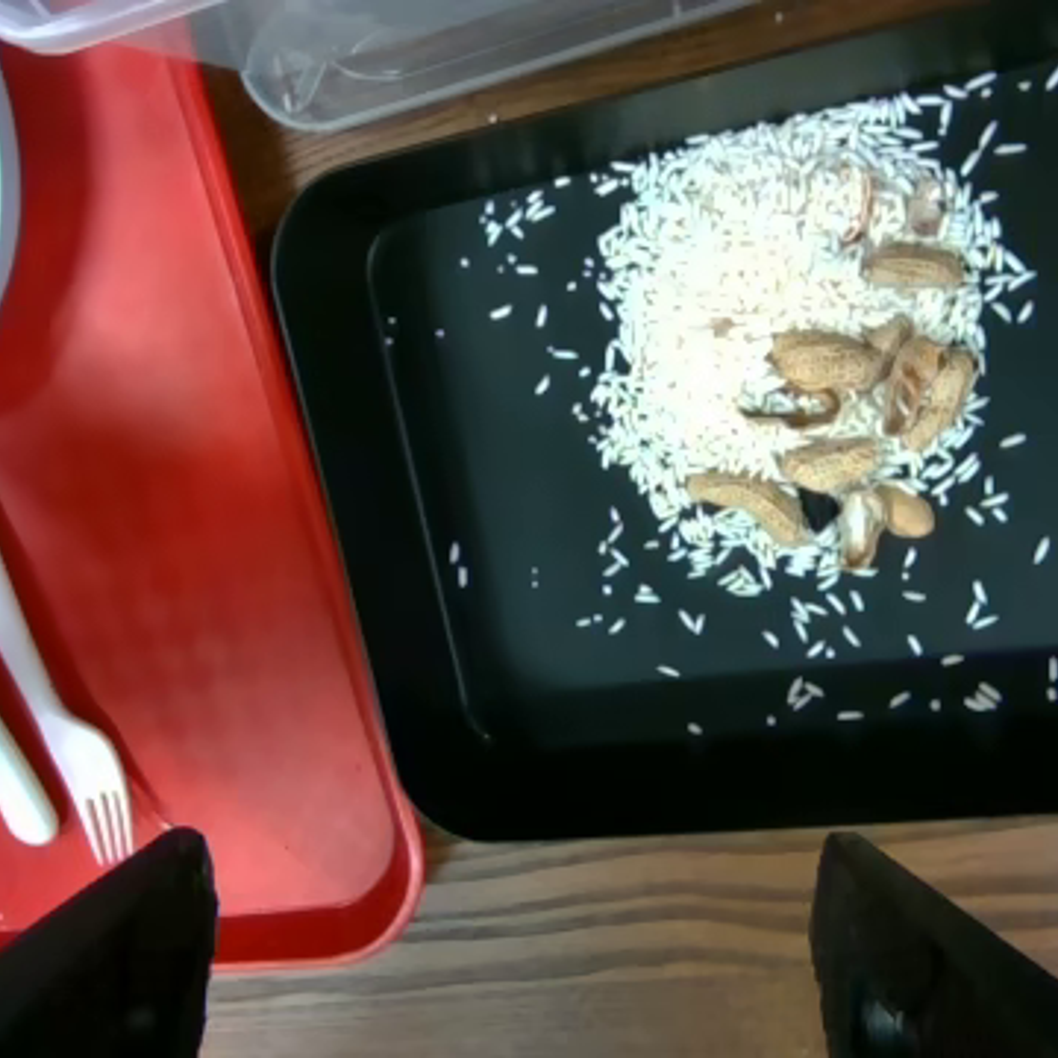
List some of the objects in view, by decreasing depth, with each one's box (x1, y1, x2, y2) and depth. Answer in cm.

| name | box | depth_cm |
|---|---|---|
| peanut | [685, 473, 814, 547] | 26.2 |
| peanut | [876, 485, 935, 541] | 25.4 |
| peanut | [782, 438, 882, 494] | 25.2 |
| white rice pile | [591, 97, 1032, 588] | 24.7 |
| peanut | [770, 332, 882, 391] | 24.3 |
| peanut | [861, 244, 964, 288] | 23.6 |

